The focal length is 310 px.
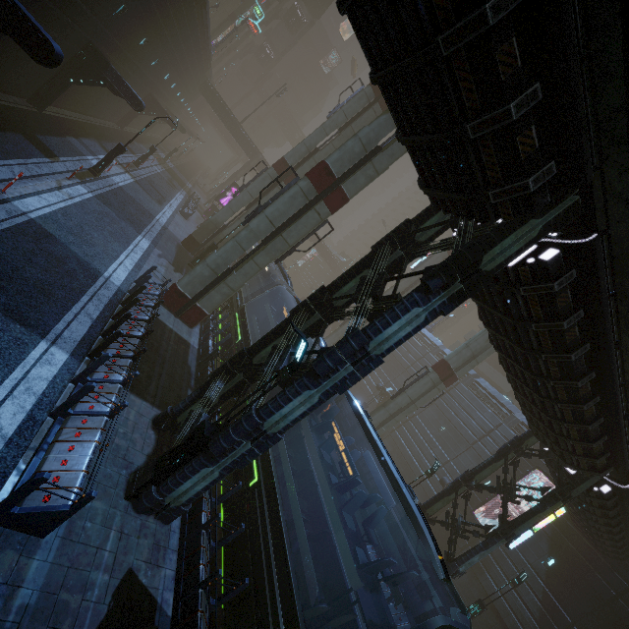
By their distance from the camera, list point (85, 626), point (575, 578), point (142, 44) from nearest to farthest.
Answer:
point (85, 626) < point (575, 578) < point (142, 44)

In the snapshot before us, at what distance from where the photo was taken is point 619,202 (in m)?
6.04

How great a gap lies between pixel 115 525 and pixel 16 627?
2116 mm

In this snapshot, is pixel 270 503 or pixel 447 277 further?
pixel 270 503

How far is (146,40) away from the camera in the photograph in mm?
22406

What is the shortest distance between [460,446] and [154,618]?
30.2 meters

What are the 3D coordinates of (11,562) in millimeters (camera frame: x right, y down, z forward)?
(-4873, 3988, 5055)

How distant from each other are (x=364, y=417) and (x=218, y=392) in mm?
4631

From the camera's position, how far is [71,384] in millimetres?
8070

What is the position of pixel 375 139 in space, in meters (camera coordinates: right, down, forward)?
(2.79, -7.97, 14.29)

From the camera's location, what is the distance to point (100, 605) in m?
5.65

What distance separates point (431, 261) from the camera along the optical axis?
3070cm

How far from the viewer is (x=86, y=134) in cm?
2273

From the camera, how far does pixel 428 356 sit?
39125 millimetres

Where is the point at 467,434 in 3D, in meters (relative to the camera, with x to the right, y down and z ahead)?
(14.74, 11.61, 30.33)

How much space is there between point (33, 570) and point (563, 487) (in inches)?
700

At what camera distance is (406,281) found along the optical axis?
1220 inches

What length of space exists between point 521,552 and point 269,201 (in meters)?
29.8

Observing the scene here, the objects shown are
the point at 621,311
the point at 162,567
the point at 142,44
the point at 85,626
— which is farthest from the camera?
the point at 142,44

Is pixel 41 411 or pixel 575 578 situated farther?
pixel 575 578

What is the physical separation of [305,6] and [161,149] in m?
45.4

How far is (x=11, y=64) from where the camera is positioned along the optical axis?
14.8 metres

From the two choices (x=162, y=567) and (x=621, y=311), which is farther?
(x=621, y=311)
